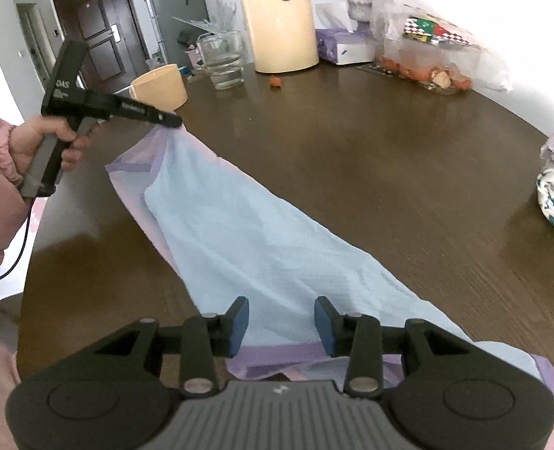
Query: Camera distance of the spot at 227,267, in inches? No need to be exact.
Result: I'd estimate 8 in.
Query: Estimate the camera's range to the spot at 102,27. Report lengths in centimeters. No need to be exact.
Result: Maybe 285 cm.
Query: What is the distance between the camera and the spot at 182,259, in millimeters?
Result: The camera is 222 mm from the spot at 182,259.
